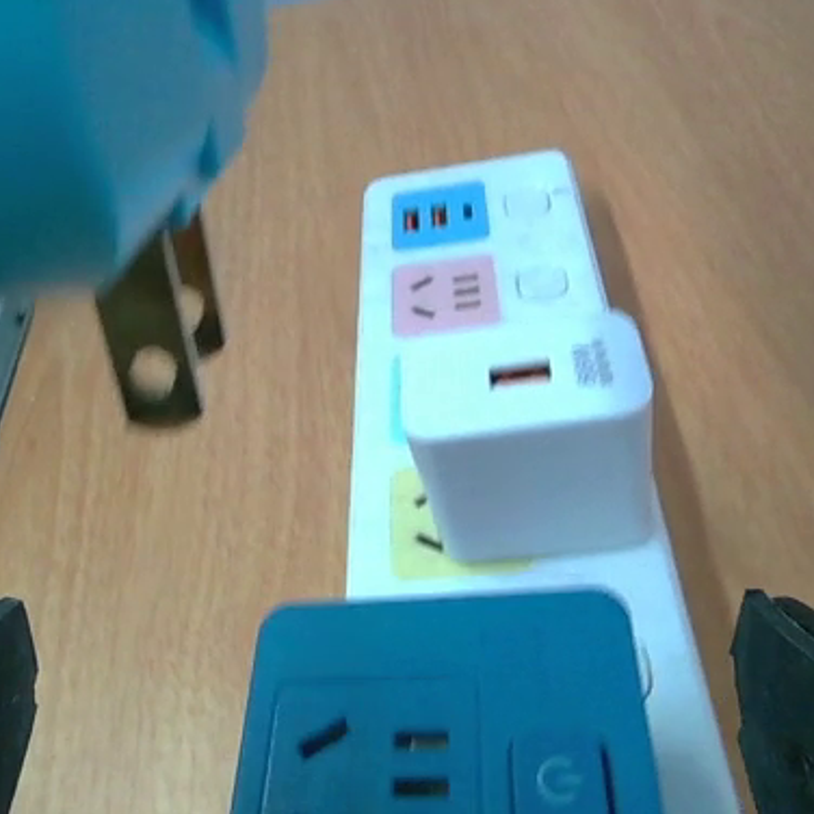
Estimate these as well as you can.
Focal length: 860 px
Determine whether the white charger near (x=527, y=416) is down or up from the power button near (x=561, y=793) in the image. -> up
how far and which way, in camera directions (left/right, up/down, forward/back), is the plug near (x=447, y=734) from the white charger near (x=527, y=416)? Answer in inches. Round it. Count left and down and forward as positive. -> +1, +2, -2
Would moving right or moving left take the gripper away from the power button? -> left
